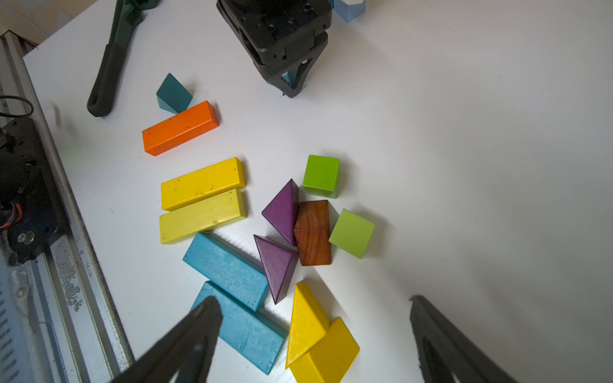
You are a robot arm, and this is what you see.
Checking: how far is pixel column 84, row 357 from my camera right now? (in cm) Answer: Depth: 22.3 cm.
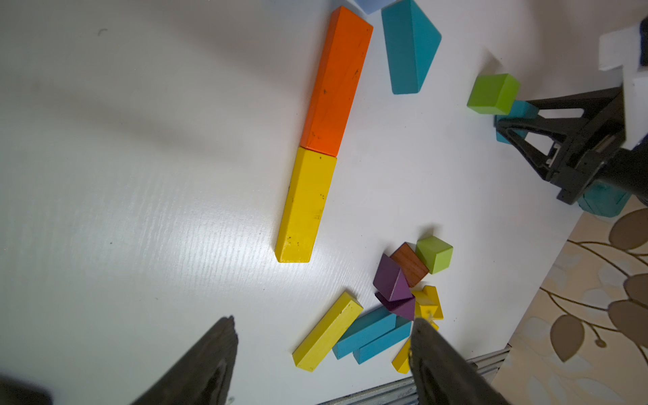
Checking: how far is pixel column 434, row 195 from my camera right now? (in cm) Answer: Depth: 27.1 cm.
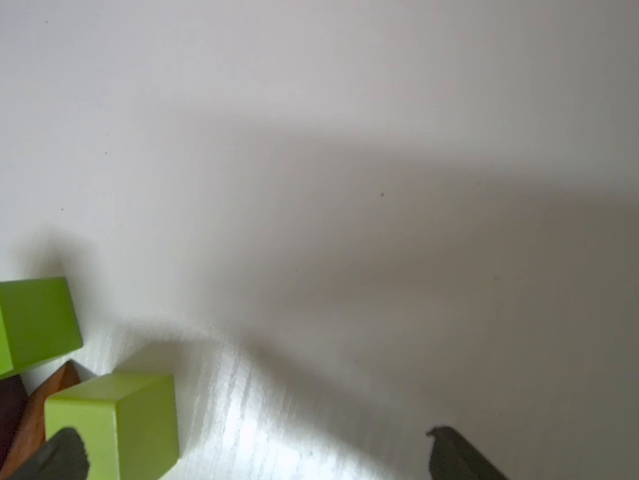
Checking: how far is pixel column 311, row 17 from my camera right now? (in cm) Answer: Depth: 12.6 cm.
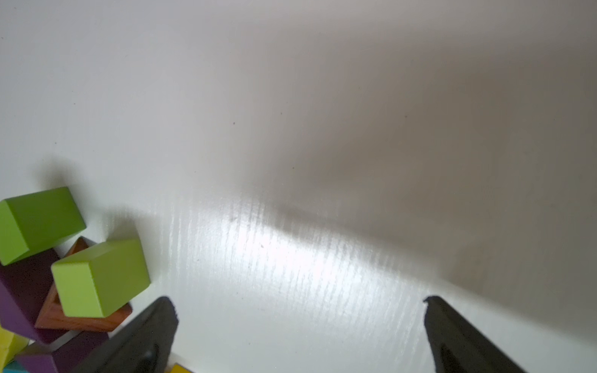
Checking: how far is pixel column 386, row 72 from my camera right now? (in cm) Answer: Depth: 10.5 cm.
